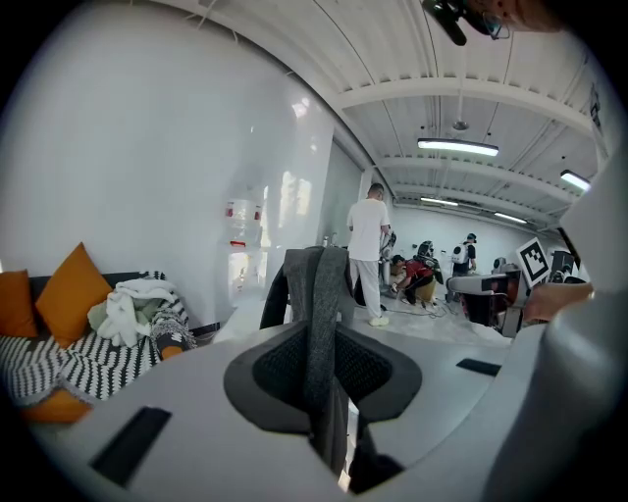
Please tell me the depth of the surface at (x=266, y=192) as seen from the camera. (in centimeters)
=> 126 centimeters
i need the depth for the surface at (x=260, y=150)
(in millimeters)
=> 1081 millimeters
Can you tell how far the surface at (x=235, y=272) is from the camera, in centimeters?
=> 90 centimeters
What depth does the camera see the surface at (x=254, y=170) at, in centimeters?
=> 110 centimeters
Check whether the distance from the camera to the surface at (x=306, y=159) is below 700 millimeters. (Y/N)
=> N
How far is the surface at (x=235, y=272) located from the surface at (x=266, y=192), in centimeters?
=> 76 centimeters
